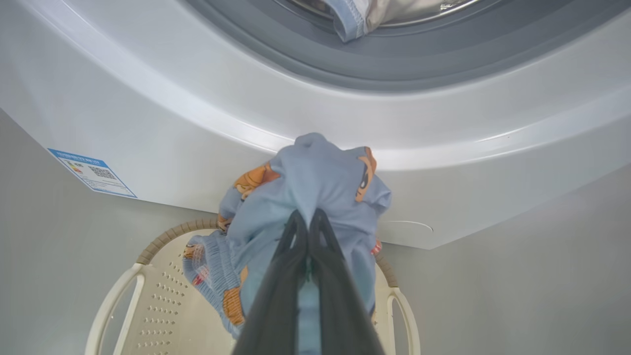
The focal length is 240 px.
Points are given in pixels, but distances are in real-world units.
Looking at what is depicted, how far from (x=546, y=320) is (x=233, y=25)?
0.716 meters

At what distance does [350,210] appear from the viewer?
10.5 centimetres

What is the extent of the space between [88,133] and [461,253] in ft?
2.031

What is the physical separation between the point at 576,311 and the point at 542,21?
2.181 feet

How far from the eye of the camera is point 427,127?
21.9cm

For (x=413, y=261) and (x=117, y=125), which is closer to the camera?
(x=117, y=125)

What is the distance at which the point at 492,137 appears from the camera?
0.694 ft

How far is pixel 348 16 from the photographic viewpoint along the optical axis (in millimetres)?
183

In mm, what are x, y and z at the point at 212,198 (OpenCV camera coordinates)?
(-146, 39, 346)

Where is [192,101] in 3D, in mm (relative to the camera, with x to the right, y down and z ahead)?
(-103, -60, 203)

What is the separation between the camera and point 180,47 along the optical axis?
172 mm

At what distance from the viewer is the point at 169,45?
17.0cm

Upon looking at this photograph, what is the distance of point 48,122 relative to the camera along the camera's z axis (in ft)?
0.716

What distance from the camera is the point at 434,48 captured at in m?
0.188

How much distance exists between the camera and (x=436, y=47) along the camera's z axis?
188 millimetres

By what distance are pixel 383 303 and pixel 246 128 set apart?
259 mm

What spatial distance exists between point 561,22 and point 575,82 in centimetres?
5.9

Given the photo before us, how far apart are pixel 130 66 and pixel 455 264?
1.884ft

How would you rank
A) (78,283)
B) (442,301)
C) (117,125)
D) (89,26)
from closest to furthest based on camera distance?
(89,26)
(117,125)
(78,283)
(442,301)

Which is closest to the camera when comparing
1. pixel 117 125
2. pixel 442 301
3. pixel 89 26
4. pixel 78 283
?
pixel 89 26

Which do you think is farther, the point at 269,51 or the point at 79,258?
the point at 79,258

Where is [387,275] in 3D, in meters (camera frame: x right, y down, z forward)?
(0.090, 0.127, 0.295)

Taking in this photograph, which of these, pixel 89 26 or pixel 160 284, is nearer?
pixel 89 26
